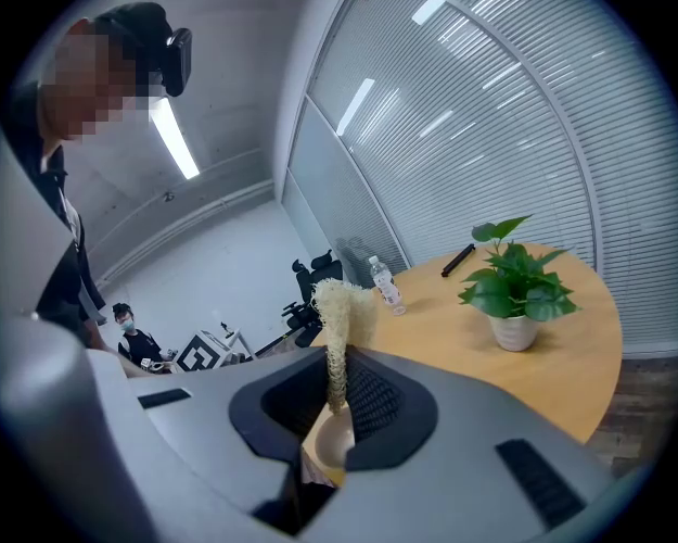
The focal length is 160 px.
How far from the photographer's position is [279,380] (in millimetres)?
58

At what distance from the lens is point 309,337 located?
1.606 metres

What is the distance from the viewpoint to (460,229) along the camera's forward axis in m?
0.709

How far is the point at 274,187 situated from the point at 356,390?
128.15 inches

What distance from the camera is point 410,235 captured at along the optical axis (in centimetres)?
102.5

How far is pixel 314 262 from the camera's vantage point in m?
1.874

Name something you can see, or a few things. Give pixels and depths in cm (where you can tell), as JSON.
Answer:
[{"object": "bowl", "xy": [325, 445]}, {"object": "sponge", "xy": [340, 318], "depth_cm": 9.4}]

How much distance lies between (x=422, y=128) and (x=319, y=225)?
1.655 m

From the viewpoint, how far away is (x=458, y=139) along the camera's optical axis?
0.490m

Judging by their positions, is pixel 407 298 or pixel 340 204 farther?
pixel 340 204

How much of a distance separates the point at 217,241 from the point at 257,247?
0.786 meters

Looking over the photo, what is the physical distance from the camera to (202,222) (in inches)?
99.32

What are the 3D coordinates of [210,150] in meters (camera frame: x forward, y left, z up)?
(1.693, 1.892, 1.760)

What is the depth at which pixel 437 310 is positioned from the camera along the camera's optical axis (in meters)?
0.450

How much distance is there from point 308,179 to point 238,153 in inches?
60.98

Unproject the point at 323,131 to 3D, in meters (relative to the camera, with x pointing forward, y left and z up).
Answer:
(1.140, 0.135, 1.195)

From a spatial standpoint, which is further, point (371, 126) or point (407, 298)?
point (371, 126)
